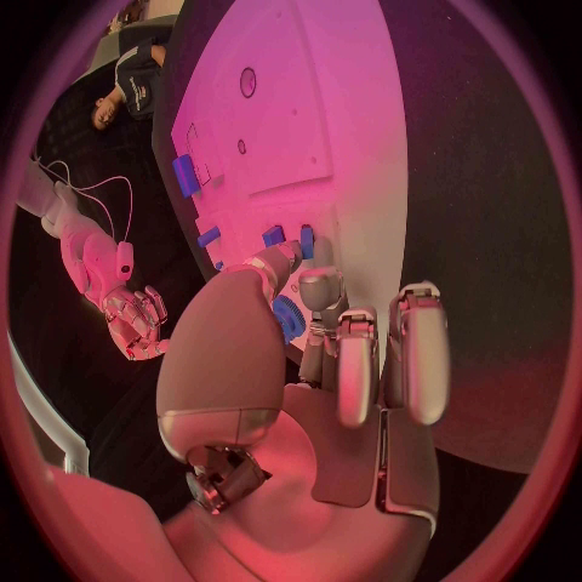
estimated depth of the small blue peg at (210, 237):
247 mm
sensor-to-point at (374, 194) distance:
96 mm
depth at the point at (410, 164):
71 mm
depth of the point at (404, 155):
71 mm
the point at (366, 249) observed depth:
120 mm
range to the point at (298, 184):
129 mm
